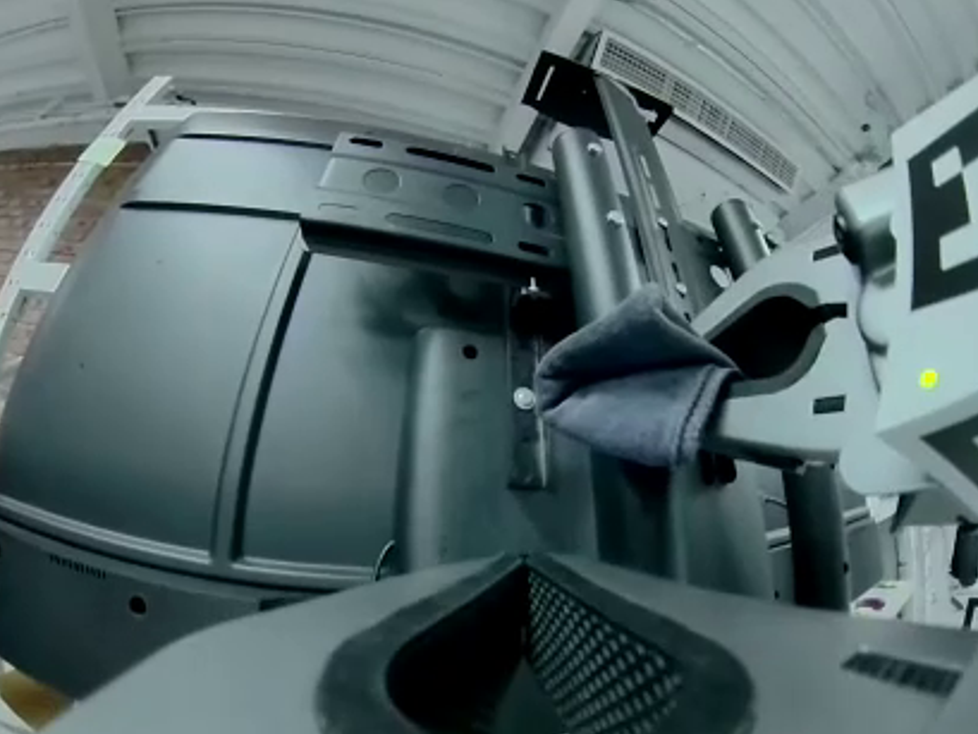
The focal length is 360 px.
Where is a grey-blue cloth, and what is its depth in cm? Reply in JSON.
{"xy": [634, 383], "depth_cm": 14.4}
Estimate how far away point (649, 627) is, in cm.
5.8
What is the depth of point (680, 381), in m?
0.135
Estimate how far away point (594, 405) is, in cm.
14.7
